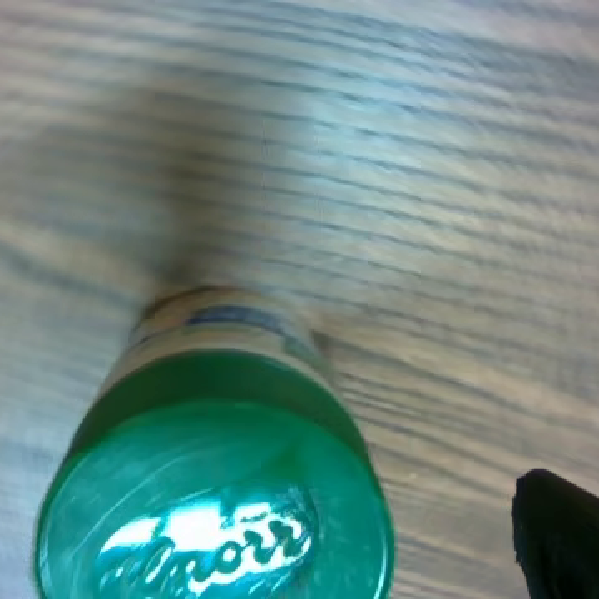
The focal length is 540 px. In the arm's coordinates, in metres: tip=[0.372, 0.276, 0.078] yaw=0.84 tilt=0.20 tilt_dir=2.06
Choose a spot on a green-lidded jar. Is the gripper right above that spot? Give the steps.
Green-lidded jar: pixel (215, 501)
Where the gripper would land: (255, 495)
Gap right in the picture ≈ -0.007 m
Gap up in the picture ≈ 0.003 m
Picture right, in the arm's axes = (cos(yaw), sin(yaw)) = (cos(0.84), sin(0.84)) = (0.667, 0.745)
Picture up, in the arm's axes = (-sin(yaw), cos(yaw)) = (-0.745, 0.667)
Move = gap right * picture right + gap up * picture up = -0.007 * (0.667, 0.745) + 0.003 * (-0.745, 0.667) = (-0.007, -0.003) m
Target = tip + move = (0.372, 0.276) + (-0.007, -0.003) = (0.365, 0.273) m
Distance to move = sqrt((-0.007)^2 + (-0.003)^2) = 0.008 m
Lined up (within 0.02 m)? 0.008 < 0.02, so yes
